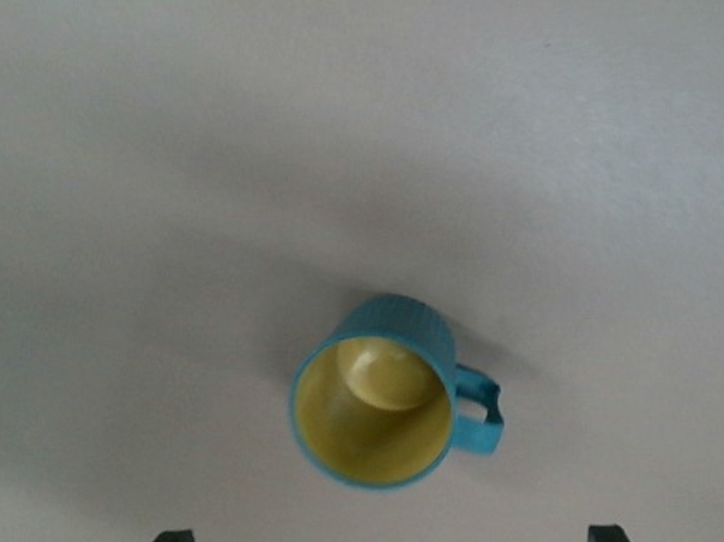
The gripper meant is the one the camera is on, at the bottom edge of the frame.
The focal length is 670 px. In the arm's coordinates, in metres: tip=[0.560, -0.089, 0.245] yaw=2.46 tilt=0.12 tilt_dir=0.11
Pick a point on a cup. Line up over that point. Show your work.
Cup: at (376, 415)
Spot straight below the gripper: (448, 315)
Offset right in the image ≈ -0.043 m
Offset up in the image ≈ -0.061 m
Image right, in the arm's axes = (cos(yaw), sin(yaw)) = (cos(2.46), sin(2.46)) = (-0.777, 0.630)
Image up, in the arm's axes = (-sin(yaw), cos(yaw)) = (-0.630, -0.777)
Move = offset right × image right + offset up × image up = -0.043 × (-0.777, 0.630) + (-0.061) × (-0.630, -0.777) = (0.072, 0.020) m
Target = tip + move = (0.560, -0.089) + (0.072, 0.020) = (0.632, -0.069) m
Distance to move = √(0.072² + 0.020²) = 0.075 m
Lined up before the move (within 0.02 m)? 0.075 ≥ 0.02, so no
